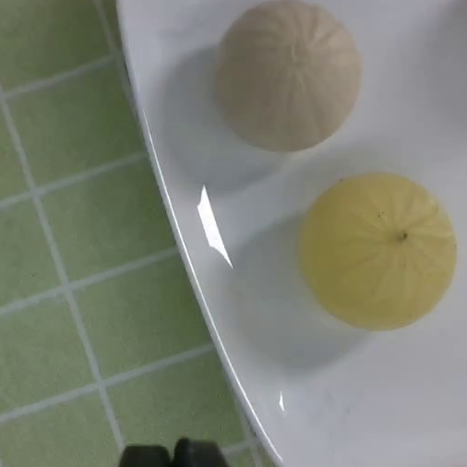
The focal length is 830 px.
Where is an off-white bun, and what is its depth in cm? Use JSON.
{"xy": [290, 65], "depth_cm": 27.8}
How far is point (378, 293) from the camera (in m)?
0.28
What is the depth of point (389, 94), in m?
0.31
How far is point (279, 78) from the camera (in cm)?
28.0
